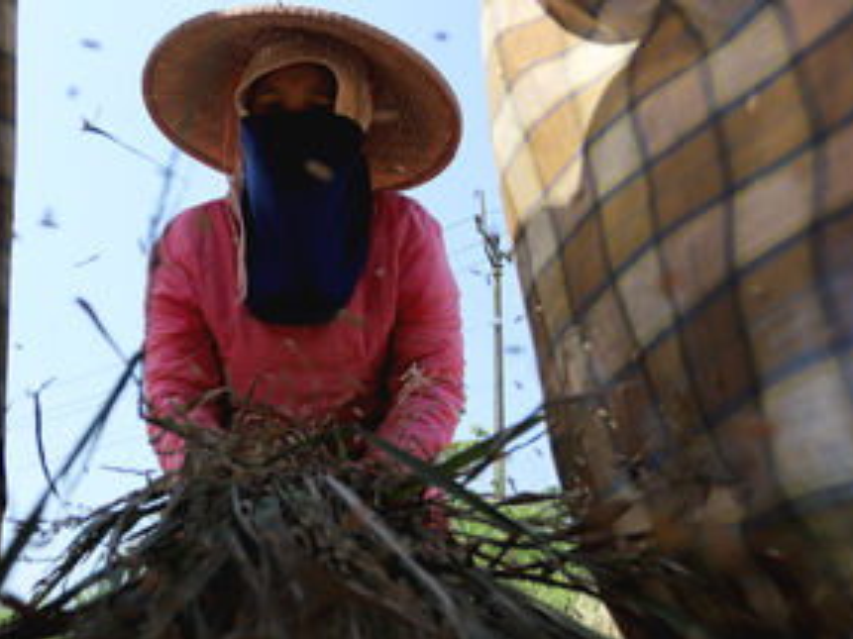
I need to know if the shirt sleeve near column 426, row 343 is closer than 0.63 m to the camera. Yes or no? no
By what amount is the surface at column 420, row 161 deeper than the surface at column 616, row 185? 0.8 m
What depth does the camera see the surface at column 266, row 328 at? 1.4 m
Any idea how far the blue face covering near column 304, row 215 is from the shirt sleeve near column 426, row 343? 0.3 m
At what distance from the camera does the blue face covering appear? 1.3 m
